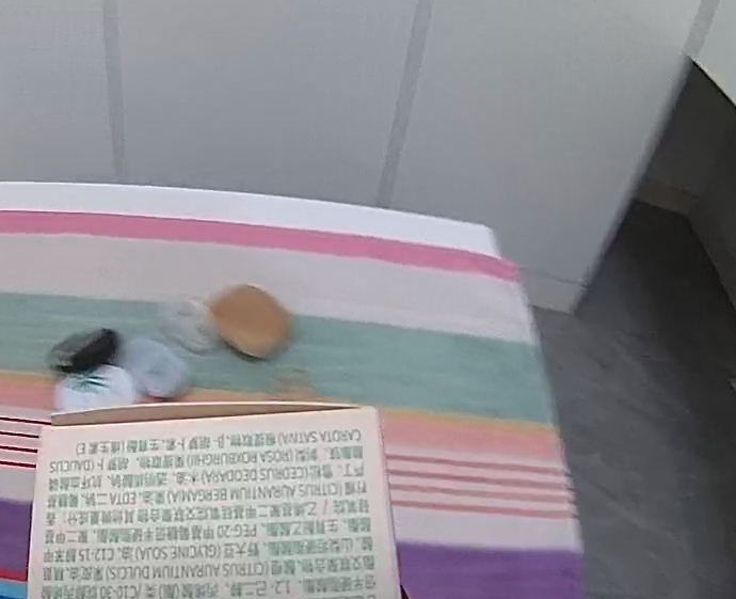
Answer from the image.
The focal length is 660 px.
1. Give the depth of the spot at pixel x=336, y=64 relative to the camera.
Roughly 1007mm
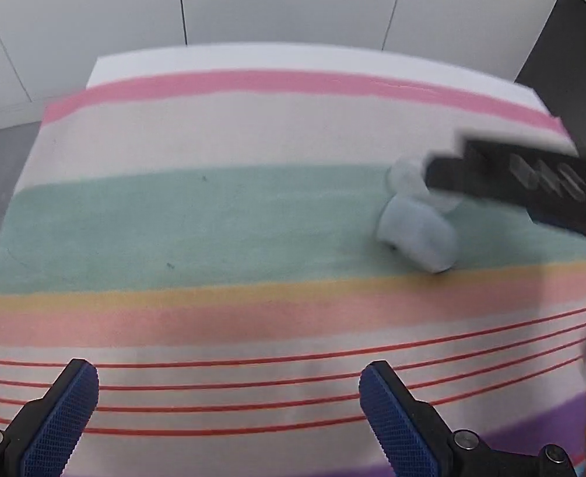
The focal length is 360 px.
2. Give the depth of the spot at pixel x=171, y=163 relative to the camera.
Roughly 237mm
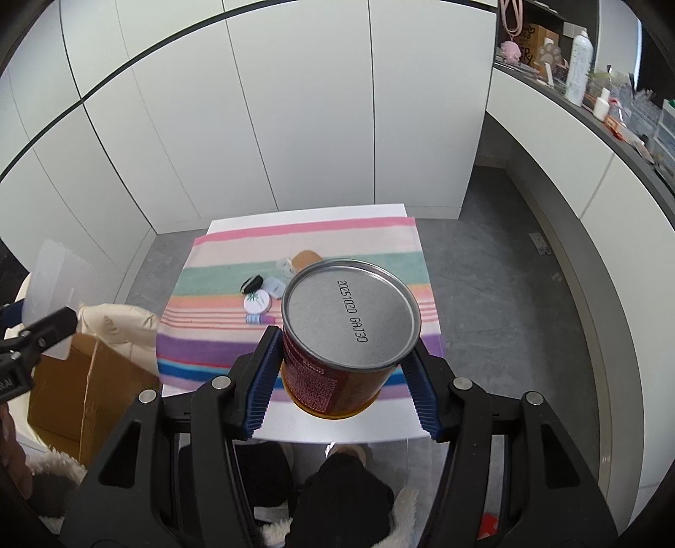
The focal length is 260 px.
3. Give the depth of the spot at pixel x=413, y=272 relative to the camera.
Roughly 538mm
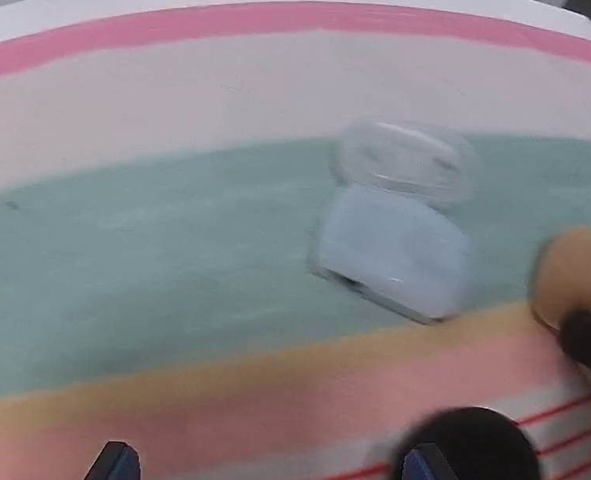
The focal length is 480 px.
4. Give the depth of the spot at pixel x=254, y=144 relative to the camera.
Roughly 194mm
